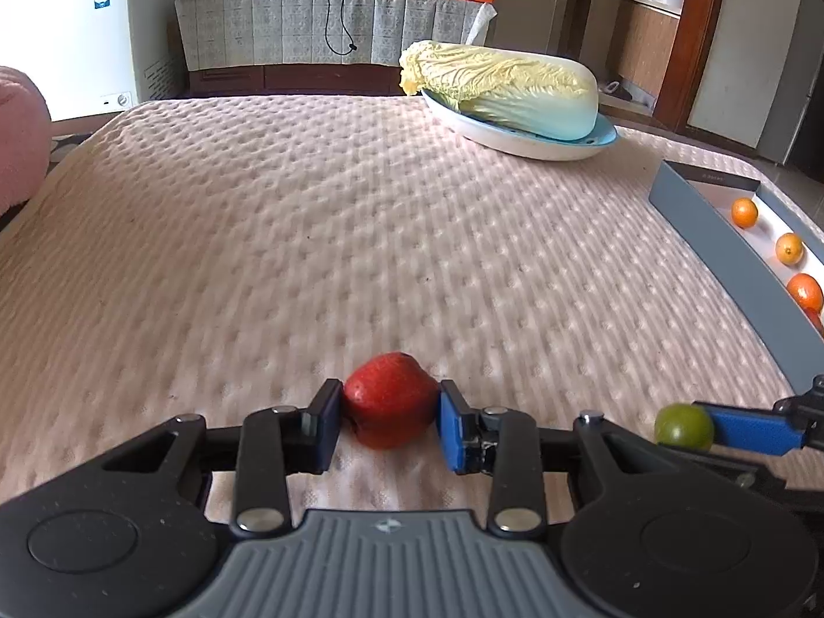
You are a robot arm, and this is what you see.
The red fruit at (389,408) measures 31 millimeters across.
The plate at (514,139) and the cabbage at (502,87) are 69 millimeters apart.
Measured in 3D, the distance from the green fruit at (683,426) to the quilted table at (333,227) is 216 millimeters.
